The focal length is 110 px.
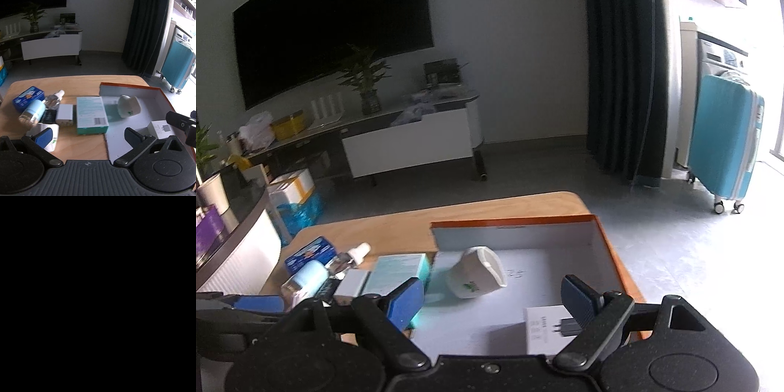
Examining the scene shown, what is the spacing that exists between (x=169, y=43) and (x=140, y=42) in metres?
0.544

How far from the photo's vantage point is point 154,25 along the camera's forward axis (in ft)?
2.952

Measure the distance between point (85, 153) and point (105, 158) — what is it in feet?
0.143

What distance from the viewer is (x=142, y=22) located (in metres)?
1.026

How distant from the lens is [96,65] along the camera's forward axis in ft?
4.319

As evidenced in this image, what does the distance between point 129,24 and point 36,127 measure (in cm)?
161.3

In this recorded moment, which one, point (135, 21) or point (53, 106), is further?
point (135, 21)

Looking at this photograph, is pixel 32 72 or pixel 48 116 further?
pixel 32 72

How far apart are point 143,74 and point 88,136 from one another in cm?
123.8

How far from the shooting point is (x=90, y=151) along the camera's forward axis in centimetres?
21.6

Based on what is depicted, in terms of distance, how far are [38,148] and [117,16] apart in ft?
5.374

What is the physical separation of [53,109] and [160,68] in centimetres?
169.3

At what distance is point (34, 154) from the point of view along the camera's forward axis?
6.4 cm

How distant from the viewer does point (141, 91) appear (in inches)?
13.96

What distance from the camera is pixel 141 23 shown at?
1045 mm

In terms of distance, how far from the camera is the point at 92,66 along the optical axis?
4.255 ft

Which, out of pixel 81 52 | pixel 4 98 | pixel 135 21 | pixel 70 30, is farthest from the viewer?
pixel 81 52

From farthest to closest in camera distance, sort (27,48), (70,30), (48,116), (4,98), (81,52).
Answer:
(81,52)
(70,30)
(27,48)
(4,98)
(48,116)

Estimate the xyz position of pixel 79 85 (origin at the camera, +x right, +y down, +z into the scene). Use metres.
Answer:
(-0.063, -0.041, 0.378)

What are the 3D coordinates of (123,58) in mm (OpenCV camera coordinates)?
(375, -565, 1533)

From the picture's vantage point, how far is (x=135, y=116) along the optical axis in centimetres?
30.5

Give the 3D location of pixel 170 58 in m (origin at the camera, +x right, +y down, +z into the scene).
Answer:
(0.960, -0.525, 1.204)
